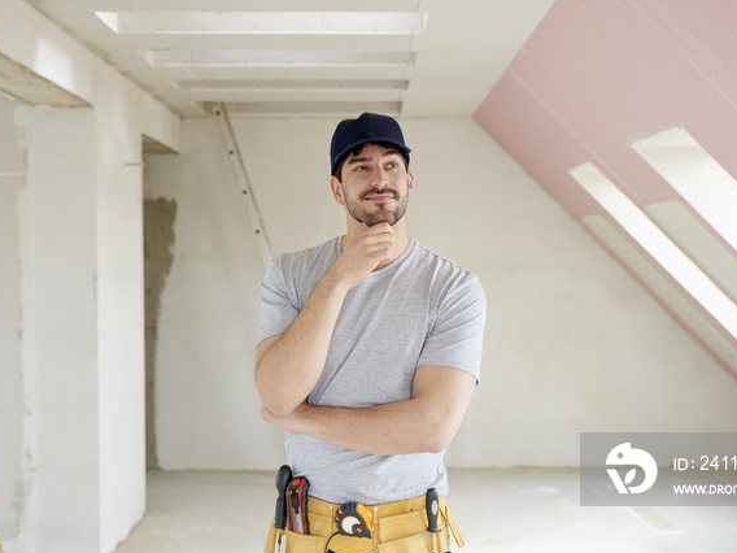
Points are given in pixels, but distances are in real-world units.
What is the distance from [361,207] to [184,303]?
4.72m

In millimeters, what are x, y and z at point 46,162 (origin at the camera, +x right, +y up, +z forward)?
(-1667, 587, 3948)

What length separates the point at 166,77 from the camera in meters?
4.57

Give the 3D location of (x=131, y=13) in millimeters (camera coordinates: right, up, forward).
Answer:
(-1106, 1228, 3566)

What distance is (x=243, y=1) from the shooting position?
10.4 feet

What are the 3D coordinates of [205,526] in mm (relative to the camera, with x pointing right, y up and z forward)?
(-997, -1530, 4660)

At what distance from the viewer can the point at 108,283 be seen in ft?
13.6

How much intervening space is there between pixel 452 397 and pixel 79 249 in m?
2.96

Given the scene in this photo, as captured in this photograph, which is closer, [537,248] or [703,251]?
[703,251]

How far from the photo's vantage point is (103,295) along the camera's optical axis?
4055mm

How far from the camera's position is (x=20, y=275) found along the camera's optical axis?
3.98 m

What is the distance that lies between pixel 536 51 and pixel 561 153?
1.08 m

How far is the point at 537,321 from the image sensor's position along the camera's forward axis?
6019mm

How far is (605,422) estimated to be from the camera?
6008 millimetres

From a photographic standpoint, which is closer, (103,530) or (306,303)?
(306,303)

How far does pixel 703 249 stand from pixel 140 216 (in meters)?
3.28

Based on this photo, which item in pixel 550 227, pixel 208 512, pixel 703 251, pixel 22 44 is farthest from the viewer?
pixel 550 227

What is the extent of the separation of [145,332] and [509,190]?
3094 mm

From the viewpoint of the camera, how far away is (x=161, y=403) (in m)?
6.07

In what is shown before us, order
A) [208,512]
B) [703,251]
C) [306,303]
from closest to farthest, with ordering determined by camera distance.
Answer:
[306,303]
[703,251]
[208,512]

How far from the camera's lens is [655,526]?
4.53 metres

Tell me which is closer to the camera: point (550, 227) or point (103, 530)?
point (103, 530)

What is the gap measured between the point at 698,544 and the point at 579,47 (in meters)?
2.82
